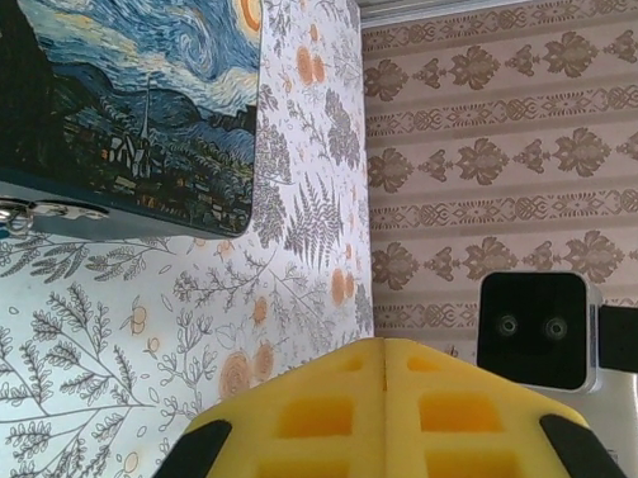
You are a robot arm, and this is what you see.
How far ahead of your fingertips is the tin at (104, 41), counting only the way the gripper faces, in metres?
0.081 metres.
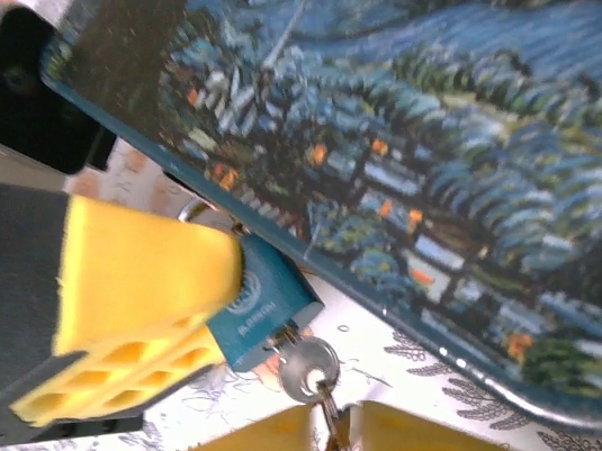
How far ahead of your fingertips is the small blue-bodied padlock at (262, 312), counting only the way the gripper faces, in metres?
0.011 metres.
